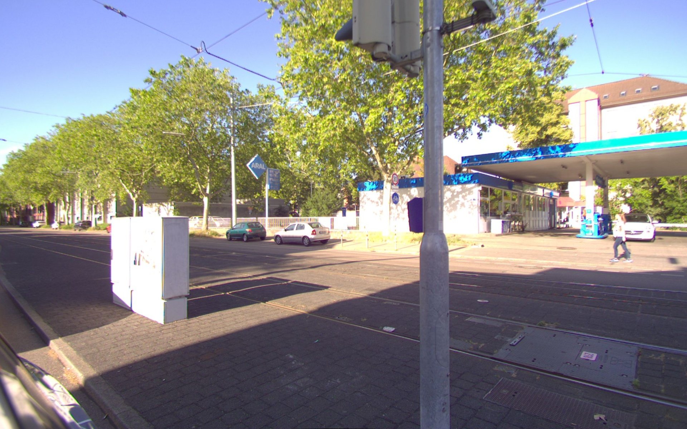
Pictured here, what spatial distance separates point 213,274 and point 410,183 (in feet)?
62.7

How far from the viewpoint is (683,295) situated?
20.1 feet

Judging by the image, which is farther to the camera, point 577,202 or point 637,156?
point 577,202

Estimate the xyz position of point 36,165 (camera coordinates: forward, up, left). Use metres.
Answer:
(60.23, 7.89, 50.94)

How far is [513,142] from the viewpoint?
60.0 meters

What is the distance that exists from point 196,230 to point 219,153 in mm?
10786

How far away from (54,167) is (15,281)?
5711cm

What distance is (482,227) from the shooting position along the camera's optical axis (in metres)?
23.3

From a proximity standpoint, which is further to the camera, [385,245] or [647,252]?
[385,245]

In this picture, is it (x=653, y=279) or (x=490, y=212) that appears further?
(x=490, y=212)

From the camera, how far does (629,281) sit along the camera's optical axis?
752cm

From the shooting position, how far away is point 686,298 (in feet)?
19.4

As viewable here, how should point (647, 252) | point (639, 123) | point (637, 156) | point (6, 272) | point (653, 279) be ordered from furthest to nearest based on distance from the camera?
point (639, 123)
point (637, 156)
point (647, 252)
point (6, 272)
point (653, 279)

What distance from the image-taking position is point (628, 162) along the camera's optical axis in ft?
71.9

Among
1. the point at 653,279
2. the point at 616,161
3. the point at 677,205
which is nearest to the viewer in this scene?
the point at 653,279

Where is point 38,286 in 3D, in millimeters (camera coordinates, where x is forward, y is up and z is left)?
(7752, -1539, 6517)

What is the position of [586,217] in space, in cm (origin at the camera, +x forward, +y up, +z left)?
(4698, -60, -3268)

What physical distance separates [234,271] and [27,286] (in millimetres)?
4368

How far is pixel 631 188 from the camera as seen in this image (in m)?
43.9

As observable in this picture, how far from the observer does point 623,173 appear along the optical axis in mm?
27332

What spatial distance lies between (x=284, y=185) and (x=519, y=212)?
35.3 meters

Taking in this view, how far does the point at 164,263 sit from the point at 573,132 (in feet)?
193

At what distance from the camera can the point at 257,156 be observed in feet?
118
